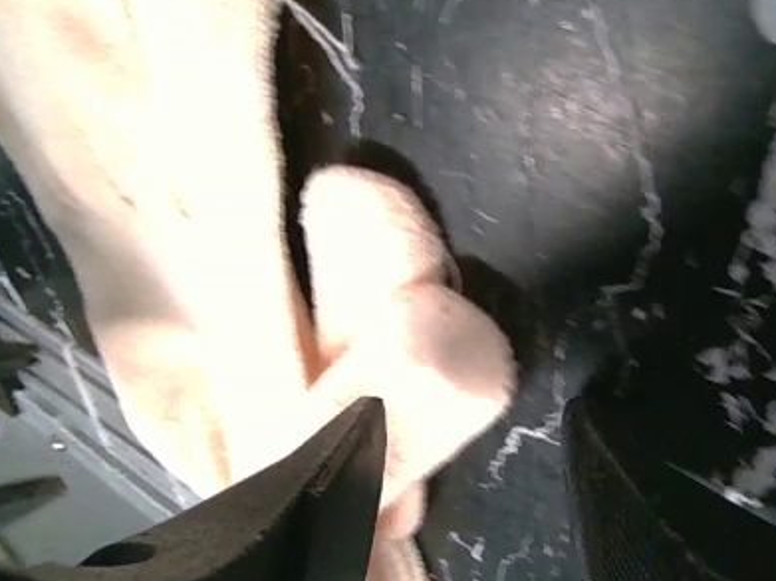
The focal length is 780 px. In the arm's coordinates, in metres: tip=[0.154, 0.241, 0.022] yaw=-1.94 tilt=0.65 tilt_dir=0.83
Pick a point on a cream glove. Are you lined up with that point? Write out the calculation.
Cream glove: at (114, 64)
Spot straight below the gripper: (477, 411)
Offset right in the image ~ -0.087 m
Offset up in the image ~ 0.051 m
Image right, in the arm's axes = (cos(yaw), sin(yaw)) = (cos(-1.94), sin(-1.94)) = (-0.361, -0.933)
Image up, in the arm's axes = (-sin(yaw), cos(yaw)) = (0.933, -0.361)
Move = offset right * image right + offset up * image up = -0.087 * (-0.361, -0.933) + 0.051 * (0.933, -0.361) = (0.079, 0.063) m
Target = tip + move = (0.154, 0.241) + (0.079, 0.063) = (0.233, 0.304) m
Distance to move = sqrt(0.079**2 + 0.063**2) = 0.101 m
Lined up (within 0.02 m)? 0.101 >= 0.02, so no
